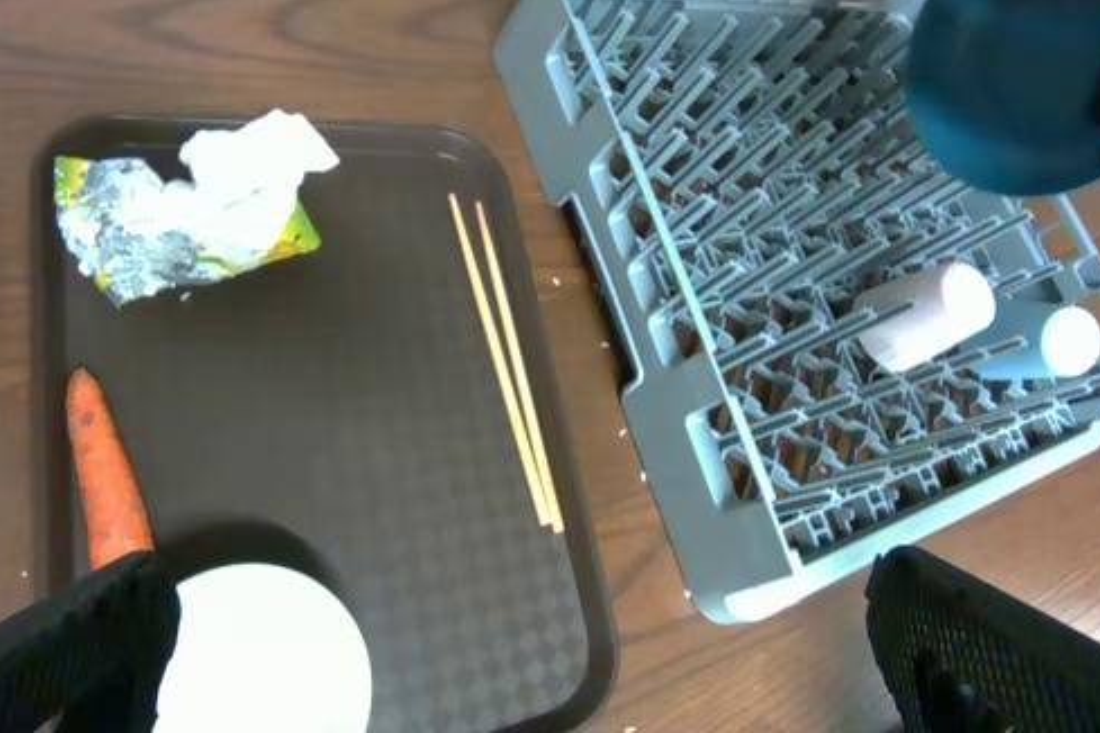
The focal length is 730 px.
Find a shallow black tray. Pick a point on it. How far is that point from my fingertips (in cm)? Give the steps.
Where the fingertips would meet: pixel (517, 587), depth ≈ 9.5 cm
Shallow black tray: pixel (302, 387), depth ≈ 44.2 cm
Forward = object depth − fingertip depth = 44.2 − 9.5 = 34.7 cm
Right of the fingertips ≈ -13.4 cm
Down from the fingertips ≈ 0.2 cm
Total distance = √(forward² + right² + down²) = √(34.7² + (-13.4)² + 0.2²) = 37.2 cm
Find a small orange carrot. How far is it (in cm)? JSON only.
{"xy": [118, 522], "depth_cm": 35.7}
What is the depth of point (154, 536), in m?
0.38
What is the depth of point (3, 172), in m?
0.42
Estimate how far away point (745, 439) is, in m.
0.44
